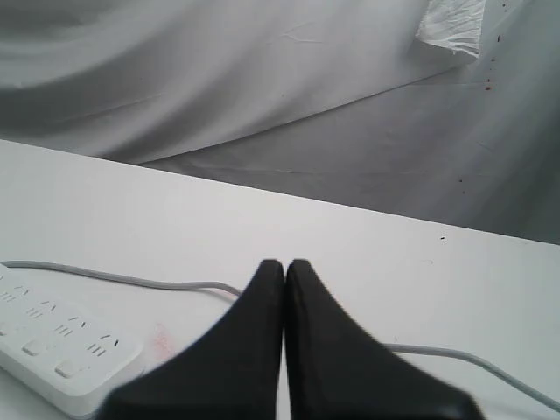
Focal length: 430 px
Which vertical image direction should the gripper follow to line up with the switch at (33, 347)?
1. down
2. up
1
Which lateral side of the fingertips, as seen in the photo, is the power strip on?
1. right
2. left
2
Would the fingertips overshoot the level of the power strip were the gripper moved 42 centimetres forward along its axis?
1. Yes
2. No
1
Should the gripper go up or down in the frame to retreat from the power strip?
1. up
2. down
1
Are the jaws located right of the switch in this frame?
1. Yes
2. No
1
